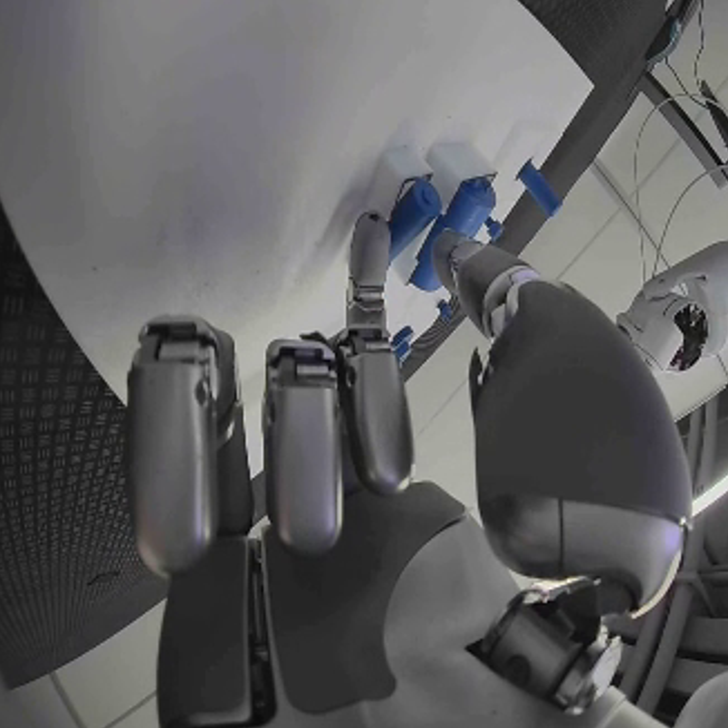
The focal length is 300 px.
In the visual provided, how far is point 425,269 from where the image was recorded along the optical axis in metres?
0.161

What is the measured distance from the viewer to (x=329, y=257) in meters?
0.131

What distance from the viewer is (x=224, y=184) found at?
69mm

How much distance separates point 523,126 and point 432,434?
1.470m

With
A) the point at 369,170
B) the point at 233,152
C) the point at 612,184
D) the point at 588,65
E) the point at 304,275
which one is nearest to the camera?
the point at 233,152

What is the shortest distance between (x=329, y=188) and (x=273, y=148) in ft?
0.097

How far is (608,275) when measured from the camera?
1145mm

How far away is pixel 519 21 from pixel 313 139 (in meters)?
0.100

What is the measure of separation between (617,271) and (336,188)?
64.47 inches

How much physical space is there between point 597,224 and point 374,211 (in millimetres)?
1579

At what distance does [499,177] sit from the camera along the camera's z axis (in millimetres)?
190

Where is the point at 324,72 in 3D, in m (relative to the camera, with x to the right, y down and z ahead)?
(-0.013, -0.059, 0.062)

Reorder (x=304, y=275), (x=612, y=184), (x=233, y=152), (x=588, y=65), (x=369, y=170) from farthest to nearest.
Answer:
1. (x=612, y=184)
2. (x=588, y=65)
3. (x=304, y=275)
4. (x=369, y=170)
5. (x=233, y=152)

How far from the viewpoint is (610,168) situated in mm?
965

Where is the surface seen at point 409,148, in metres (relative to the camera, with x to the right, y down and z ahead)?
(0.017, -0.070, 0.108)

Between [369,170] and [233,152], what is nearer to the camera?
[233,152]

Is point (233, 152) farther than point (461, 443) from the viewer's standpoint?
No

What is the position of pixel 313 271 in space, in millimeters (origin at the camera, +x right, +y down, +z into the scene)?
(-23, -32, 130)

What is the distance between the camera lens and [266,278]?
0.111 meters

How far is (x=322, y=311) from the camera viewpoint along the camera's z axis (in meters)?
0.165

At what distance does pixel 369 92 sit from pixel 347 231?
5.3 cm

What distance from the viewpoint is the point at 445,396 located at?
153.9 cm
